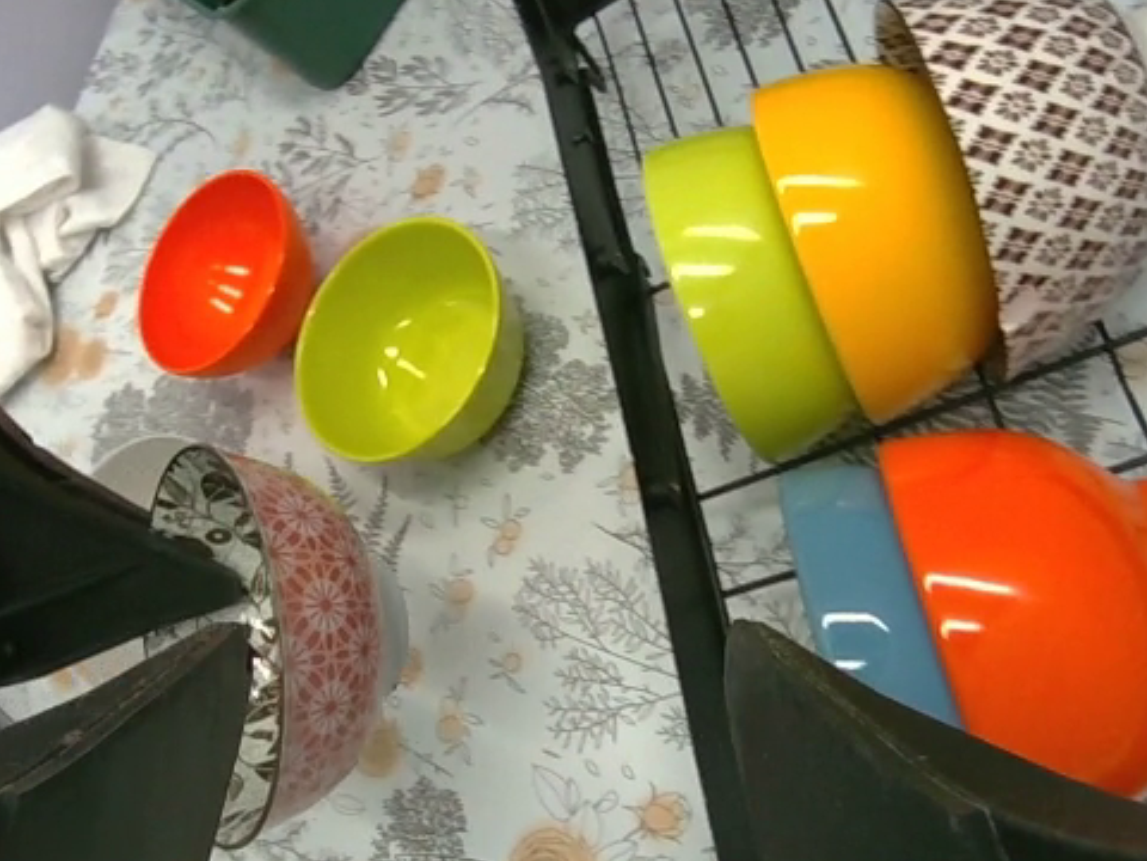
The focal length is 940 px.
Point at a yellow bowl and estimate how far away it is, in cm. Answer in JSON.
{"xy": [409, 352], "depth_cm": 45.6}
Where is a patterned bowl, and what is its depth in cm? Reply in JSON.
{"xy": [326, 611], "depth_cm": 23.5}
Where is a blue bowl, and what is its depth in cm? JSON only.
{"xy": [866, 615], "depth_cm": 21.2}
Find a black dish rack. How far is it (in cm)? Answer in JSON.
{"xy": [605, 65], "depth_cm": 44.2}
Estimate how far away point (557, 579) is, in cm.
39.7
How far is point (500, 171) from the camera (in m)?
0.465
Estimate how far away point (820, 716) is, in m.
0.106
